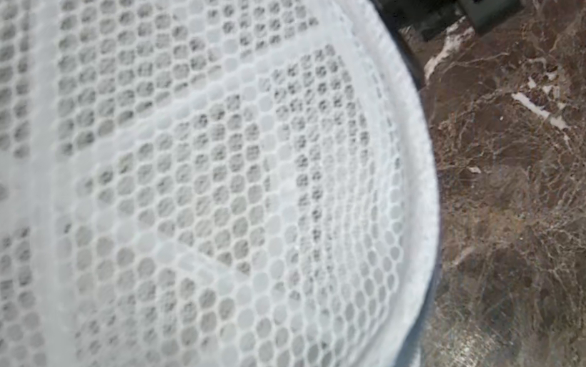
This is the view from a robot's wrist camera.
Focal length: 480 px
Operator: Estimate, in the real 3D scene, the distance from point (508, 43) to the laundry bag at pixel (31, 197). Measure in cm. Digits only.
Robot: 32.2
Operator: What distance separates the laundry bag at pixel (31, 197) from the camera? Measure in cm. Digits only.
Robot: 9.6
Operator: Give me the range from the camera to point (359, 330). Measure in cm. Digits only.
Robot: 10.3
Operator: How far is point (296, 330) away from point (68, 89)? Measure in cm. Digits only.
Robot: 6.9
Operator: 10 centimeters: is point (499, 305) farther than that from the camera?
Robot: Yes
